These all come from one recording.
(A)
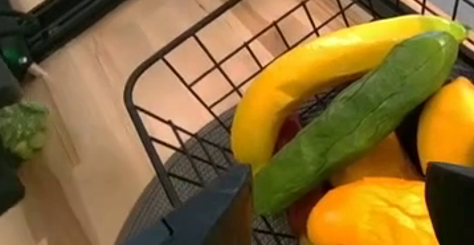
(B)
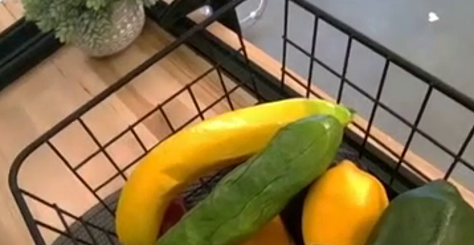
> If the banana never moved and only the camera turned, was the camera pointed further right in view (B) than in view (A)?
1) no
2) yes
2
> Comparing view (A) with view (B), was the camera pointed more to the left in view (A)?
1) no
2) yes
2
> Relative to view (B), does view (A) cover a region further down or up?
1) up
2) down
2
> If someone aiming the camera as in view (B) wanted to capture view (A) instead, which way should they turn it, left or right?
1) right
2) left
2
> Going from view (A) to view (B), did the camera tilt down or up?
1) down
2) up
2
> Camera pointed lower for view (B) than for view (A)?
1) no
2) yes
1
